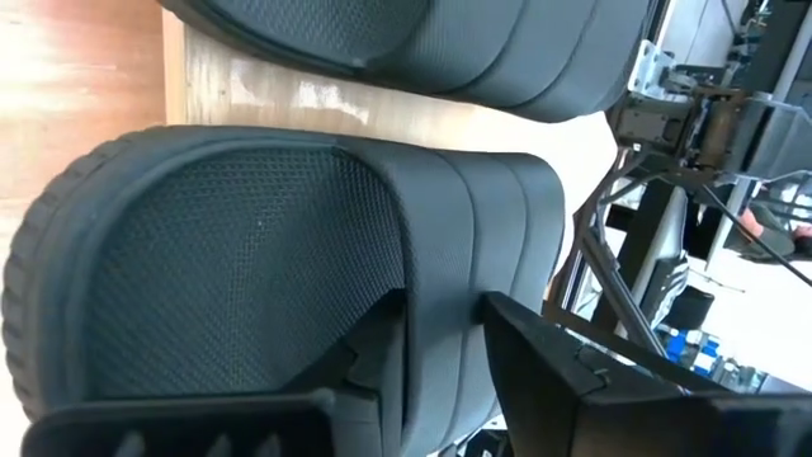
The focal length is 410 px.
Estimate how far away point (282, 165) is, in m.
0.092
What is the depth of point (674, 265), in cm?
78.2
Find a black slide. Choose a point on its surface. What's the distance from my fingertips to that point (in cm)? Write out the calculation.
Where the fingertips would meet: at (447, 304), depth: about 11.0 cm
Black slide: at (216, 241), depth: about 8.6 cm
Forward = object depth - fingertip depth = 8.6 - 11.0 = -2.4 cm
Right of the fingertips: about -5.1 cm
Down from the fingertips: about -1.7 cm
Straight-line distance = sqrt(forward^2 + right^2 + down^2) = sqrt((-2.4)^2 + (-5.1)^2 + (-1.7)^2) = 5.9 cm
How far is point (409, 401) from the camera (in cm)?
9.7
